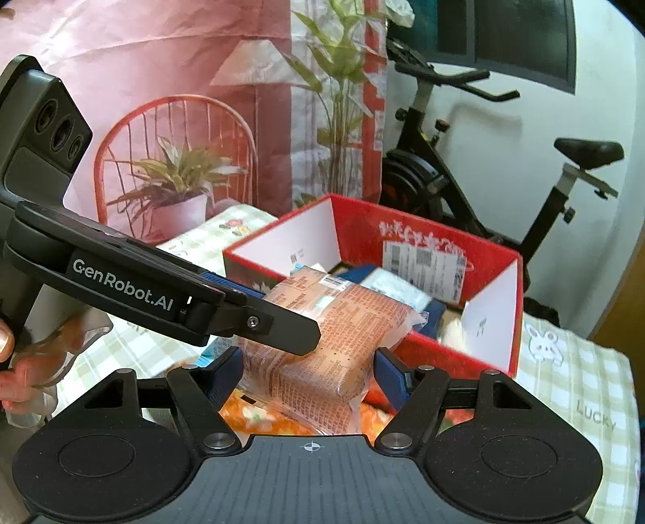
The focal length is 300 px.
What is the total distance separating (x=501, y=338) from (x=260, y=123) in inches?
27.67

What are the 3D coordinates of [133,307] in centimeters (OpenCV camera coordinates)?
(-5.4, 0.8, 8.2)

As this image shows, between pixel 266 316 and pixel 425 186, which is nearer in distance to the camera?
pixel 266 316

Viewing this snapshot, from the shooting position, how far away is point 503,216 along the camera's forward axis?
105.2 centimetres

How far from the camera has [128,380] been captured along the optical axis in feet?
0.245

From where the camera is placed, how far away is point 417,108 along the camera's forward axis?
912 mm

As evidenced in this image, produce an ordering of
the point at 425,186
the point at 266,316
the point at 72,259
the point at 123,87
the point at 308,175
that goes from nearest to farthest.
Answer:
the point at 72,259 → the point at 266,316 → the point at 123,87 → the point at 308,175 → the point at 425,186

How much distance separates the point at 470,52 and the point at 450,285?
127.1cm

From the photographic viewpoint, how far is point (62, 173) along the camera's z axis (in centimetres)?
12.2

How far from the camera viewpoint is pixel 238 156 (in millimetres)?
691

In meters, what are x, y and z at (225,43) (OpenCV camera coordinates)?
(-0.191, -0.542, 0.506)

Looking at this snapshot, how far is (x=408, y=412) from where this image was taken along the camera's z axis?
0.068 meters

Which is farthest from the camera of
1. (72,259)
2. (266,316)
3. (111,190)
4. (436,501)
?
(111,190)

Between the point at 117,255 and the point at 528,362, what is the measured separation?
18.53 inches

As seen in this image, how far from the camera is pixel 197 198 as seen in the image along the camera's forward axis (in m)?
0.674

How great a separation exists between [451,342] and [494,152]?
1092mm

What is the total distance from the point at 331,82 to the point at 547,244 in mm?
1017

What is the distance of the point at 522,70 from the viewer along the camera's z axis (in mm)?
780

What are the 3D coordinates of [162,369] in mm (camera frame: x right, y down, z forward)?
(-187, 112, 339)

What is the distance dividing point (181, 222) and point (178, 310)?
0.660 metres

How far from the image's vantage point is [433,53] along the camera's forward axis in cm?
107.3

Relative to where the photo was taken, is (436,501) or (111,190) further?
(111,190)
